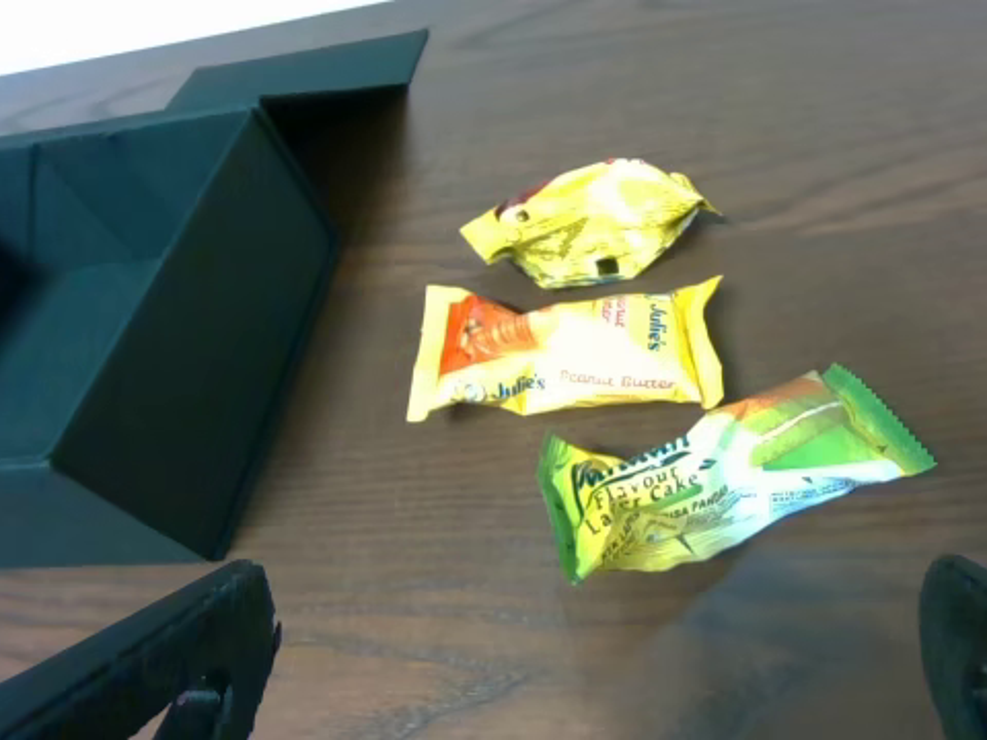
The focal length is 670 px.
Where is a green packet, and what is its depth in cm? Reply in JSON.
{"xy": [786, 449], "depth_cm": 20.9}
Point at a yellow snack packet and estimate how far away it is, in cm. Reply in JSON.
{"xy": [607, 350], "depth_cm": 25.2}
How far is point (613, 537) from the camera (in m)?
0.196
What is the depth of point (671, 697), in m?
0.192
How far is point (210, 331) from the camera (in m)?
0.249
